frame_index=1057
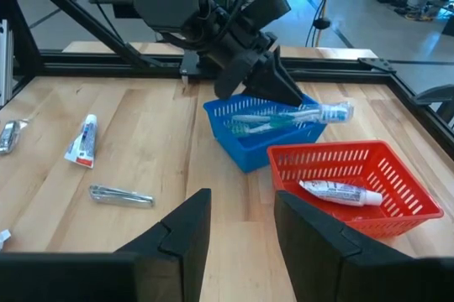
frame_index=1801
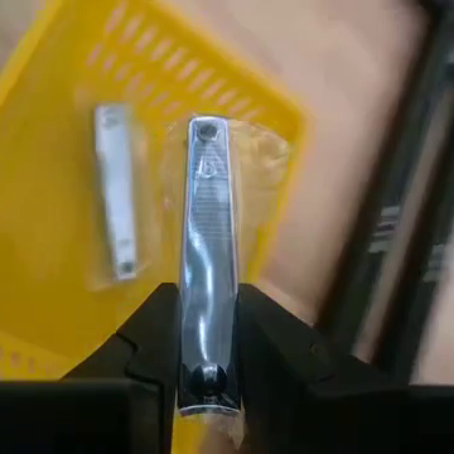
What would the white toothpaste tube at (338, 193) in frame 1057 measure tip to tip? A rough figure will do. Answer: 98 millimeters.
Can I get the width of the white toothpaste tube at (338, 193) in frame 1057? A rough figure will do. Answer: 25 millimeters.
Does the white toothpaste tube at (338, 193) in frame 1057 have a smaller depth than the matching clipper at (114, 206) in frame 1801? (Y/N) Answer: N.
